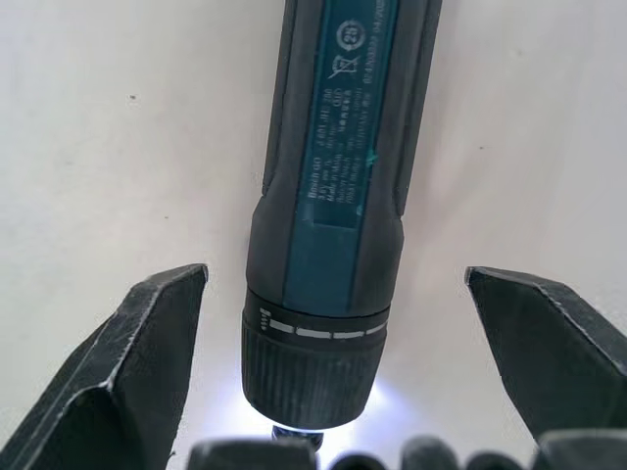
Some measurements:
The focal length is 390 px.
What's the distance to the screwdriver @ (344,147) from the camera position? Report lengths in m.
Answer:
0.081 meters or so.
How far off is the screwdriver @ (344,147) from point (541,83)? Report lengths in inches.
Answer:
roughly 2.4 inches
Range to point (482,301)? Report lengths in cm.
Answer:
About 9.5 centimeters.
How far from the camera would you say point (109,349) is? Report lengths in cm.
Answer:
I'd estimate 6.2 centimeters.
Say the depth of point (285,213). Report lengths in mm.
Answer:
About 87 millimeters.
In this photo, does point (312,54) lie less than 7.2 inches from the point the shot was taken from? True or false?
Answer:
true
